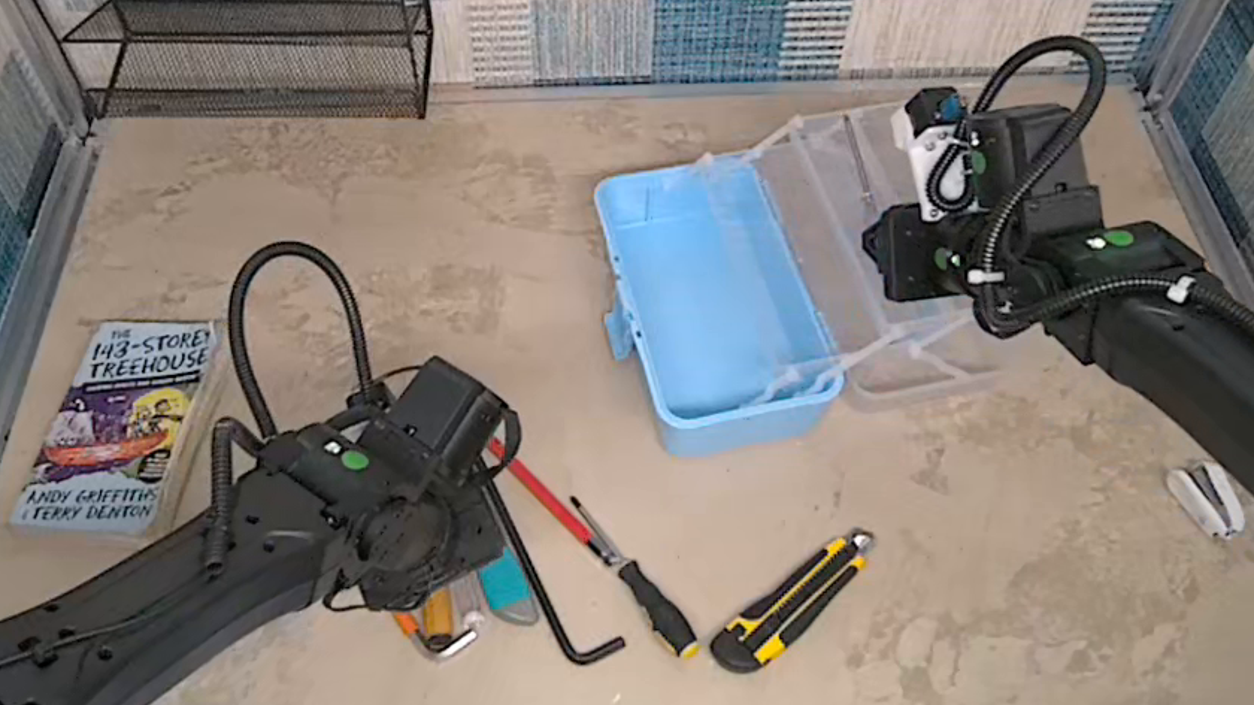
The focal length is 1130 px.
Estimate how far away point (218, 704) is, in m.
0.84
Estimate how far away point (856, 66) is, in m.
1.27
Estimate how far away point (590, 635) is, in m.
0.87
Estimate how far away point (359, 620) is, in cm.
87.2
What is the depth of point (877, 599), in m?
0.89
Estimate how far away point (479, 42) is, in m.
1.22
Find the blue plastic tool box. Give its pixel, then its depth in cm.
(718, 320), 105.0 cm
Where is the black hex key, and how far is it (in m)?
(576, 653), 0.857 m
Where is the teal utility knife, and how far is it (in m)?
(508, 590), 0.886 m
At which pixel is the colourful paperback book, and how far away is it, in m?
(121, 433), 0.949 m
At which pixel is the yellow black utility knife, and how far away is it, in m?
(760, 631), 0.856 m
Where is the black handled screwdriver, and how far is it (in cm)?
(671, 625), 85.2 cm
